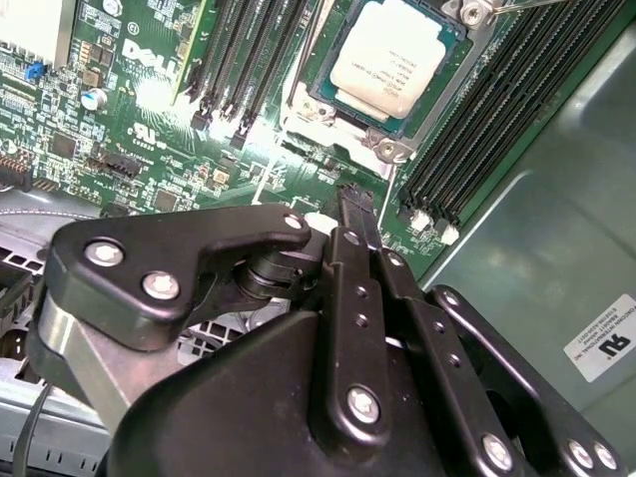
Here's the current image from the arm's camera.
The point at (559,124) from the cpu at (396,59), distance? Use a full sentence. Measured in 3D, the distance from the point at (559,124) to the cpu at (396,59) is 9.1 cm.
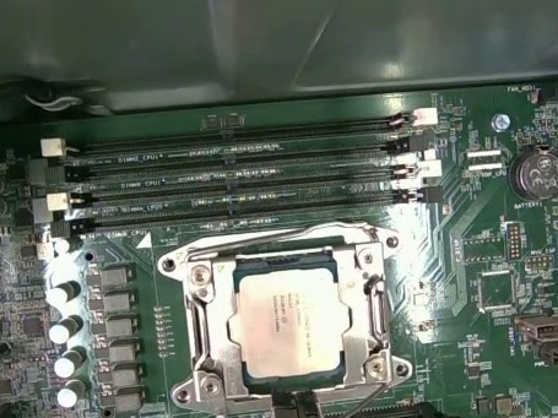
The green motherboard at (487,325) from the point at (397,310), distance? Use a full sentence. Measured in 3D, the distance from the green motherboard at (487,325) to the point at (397,310) is 4.1 cm.
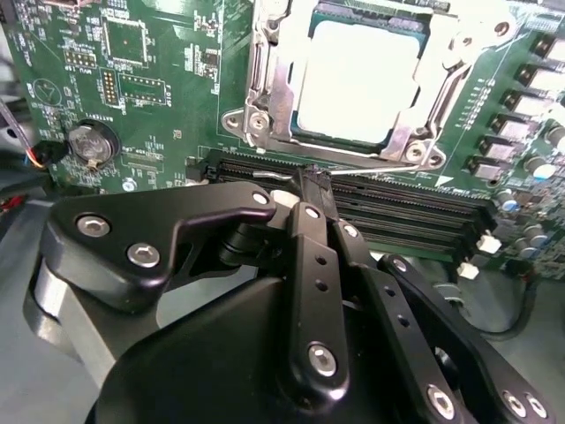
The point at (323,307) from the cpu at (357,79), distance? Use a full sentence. Measured in 3D, the distance from the point at (323,307) to the cpu at (357,79) is 9.3 cm.
